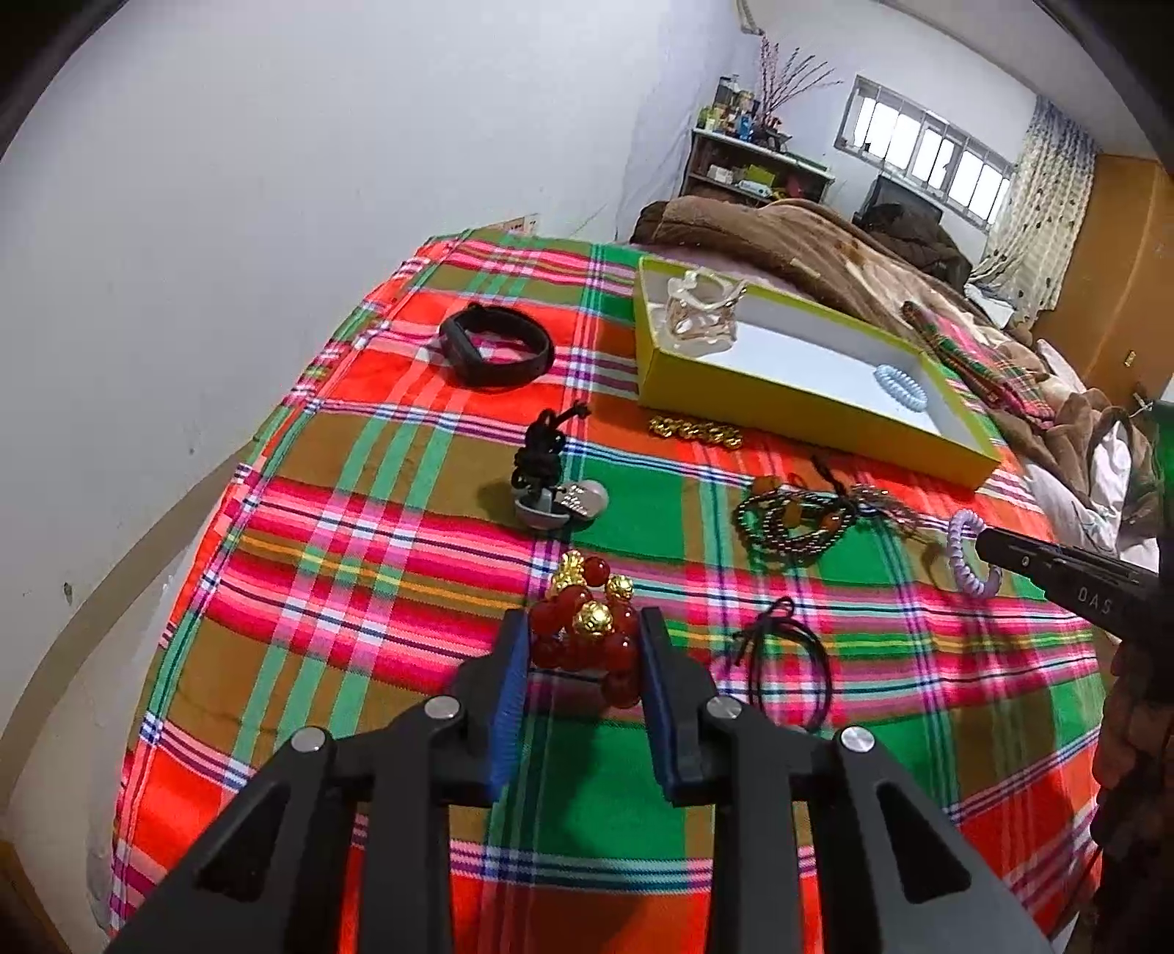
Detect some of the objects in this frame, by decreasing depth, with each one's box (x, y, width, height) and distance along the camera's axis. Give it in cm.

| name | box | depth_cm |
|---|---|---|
| brown blanket | [631, 196, 375, 152] | 54.5 |
| light blue spiral hair tie | [874, 364, 54, 49] | 31.5 |
| yellow white box | [633, 256, 366, 233] | 28.7 |
| black fitness band | [440, 302, 115, 85] | 20.9 |
| brown beaded bracelet | [733, 478, 185, 85] | 18.1 |
| black hair tie | [727, 596, 107, 137] | 15.1 |

